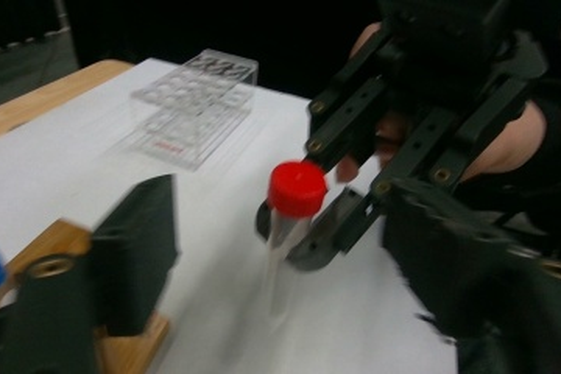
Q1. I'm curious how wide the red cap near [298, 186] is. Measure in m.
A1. It's about 0.02 metres across.

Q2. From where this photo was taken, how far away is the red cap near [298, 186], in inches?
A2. It's 5 inches away.

